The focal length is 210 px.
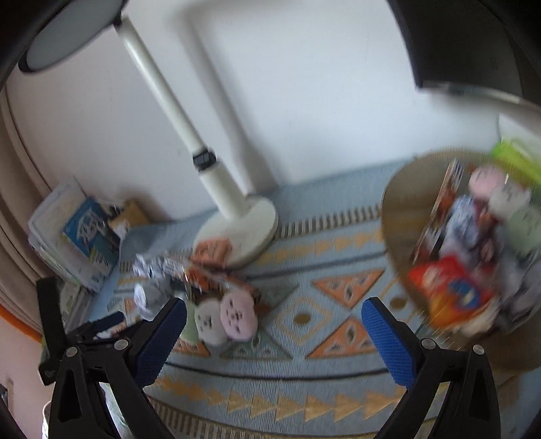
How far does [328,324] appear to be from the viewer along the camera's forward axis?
0.18 meters

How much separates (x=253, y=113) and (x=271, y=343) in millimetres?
339

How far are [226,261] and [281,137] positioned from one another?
22.7cm

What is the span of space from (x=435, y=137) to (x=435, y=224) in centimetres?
24.2

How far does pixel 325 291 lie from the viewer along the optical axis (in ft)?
0.69

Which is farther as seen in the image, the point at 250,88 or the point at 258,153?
the point at 258,153

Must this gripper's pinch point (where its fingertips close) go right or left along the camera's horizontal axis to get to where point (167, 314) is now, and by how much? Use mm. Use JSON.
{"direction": "left", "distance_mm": 50}

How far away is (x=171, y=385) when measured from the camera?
19.1cm

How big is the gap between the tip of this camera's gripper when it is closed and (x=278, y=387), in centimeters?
10.4

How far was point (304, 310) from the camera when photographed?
206 millimetres

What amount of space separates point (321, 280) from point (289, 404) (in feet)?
0.44

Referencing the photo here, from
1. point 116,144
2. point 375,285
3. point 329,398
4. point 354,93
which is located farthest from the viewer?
point 116,144

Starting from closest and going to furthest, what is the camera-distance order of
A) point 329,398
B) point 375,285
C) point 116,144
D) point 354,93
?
point 329,398
point 375,285
point 354,93
point 116,144

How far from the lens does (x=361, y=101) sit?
263mm

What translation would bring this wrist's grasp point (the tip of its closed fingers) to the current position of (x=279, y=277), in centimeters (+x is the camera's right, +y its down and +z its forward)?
(0.7, 0.9, 12.0)

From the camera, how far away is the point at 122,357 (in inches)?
1.97

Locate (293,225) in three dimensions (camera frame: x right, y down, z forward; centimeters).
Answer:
(3.1, -2.1, 30.4)

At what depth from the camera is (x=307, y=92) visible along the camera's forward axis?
269 mm

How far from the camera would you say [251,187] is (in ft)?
1.34

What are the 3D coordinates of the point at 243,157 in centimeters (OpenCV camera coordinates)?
(-5.3, -15.2, 36.5)

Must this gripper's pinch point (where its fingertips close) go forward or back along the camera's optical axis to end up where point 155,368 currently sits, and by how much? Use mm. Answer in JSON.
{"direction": "back", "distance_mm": 66}

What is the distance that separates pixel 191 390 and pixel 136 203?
18.54 inches

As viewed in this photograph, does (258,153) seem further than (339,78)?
Yes

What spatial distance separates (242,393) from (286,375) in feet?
0.16

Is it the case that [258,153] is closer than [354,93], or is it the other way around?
[354,93]

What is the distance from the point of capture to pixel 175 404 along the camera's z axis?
0.17 meters

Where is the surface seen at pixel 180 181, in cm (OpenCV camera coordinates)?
(-20.3, -13.0, 41.8)
